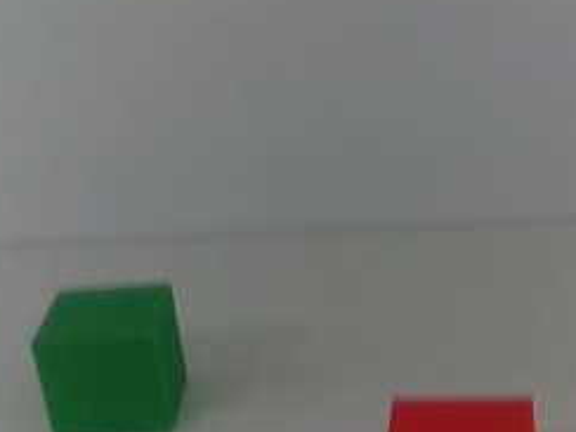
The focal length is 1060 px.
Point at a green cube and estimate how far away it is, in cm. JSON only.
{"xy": [109, 360], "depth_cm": 44.7}
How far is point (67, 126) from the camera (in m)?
0.629
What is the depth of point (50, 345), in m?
0.442
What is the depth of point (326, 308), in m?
0.565
